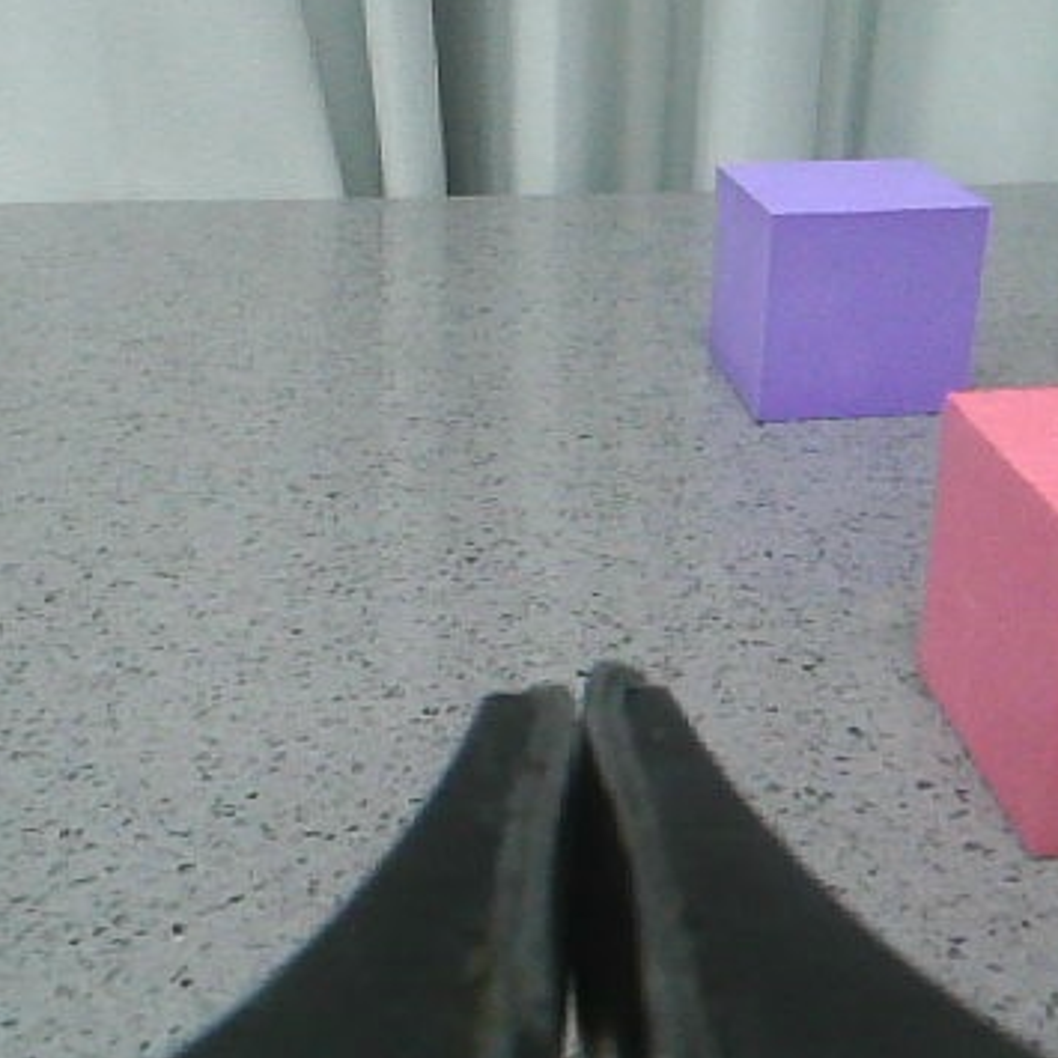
A crop window starts centred on the image; to bring it closer to the purple cube @ 844,257, should it slide left or right?
[A] left
[B] right
Answer:
B
To centre the purple cube @ 844,257 by extending the frame, which side should I extend, left or right?
[A] right
[B] left
Answer:
A
